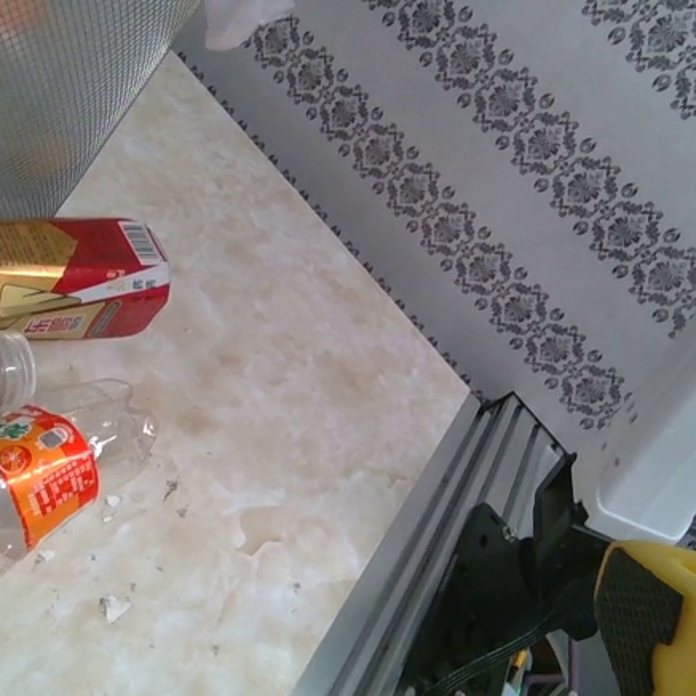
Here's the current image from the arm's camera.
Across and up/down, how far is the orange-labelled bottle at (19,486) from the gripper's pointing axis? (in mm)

Left: 112 mm, down: 100 mm.

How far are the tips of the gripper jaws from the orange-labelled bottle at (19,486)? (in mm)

205 mm.

